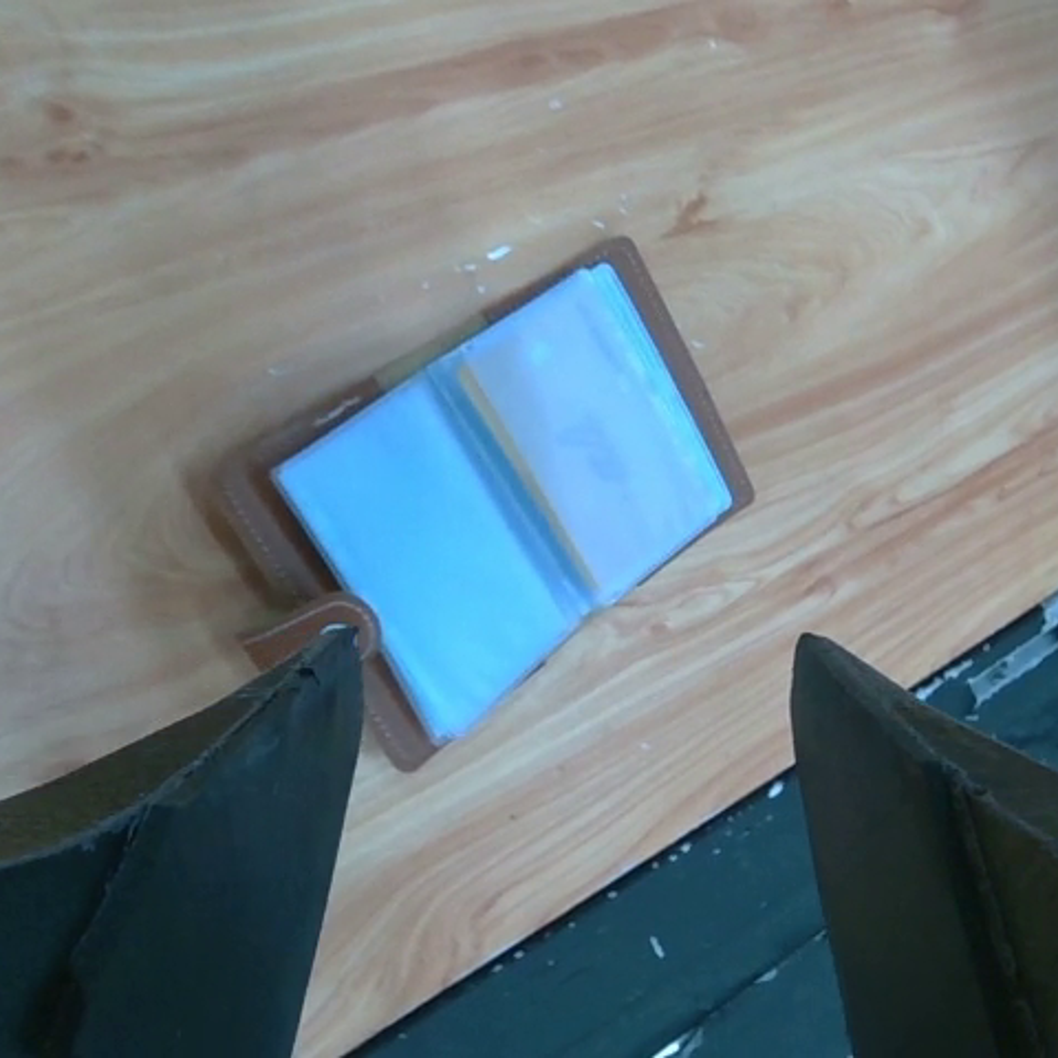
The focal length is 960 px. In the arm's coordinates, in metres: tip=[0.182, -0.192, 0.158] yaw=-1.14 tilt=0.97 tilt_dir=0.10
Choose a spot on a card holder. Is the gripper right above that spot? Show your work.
Card holder: at (316, 600)
Going straight down, the gripper lands at: (379, 599)
Error right in the image ≈ -0.018 m
Error up in the image ≈ 0.001 m
Image right, in the arm's axes = (cos(yaw), sin(yaw)) = (cos(-1.14), sin(-1.14)) = (0.418, -0.909)
Image up, in the arm's axes = (-sin(yaw), cos(yaw)) = (0.909, 0.418)
Move = error right × image right + error up × image up = -0.018 × (0.418, -0.909) + 0.001 × (0.909, 0.418) = (-0.007, 0.017) m
New position = tip + move = (0.182, -0.192) + (-0.007, 0.017) = (0.175, -0.175) m
Distance to move = √((-0.007)² + 0.017²) = 0.018 m
Lined up (within 0.02 m)? 0.018 < 0.02, so yes
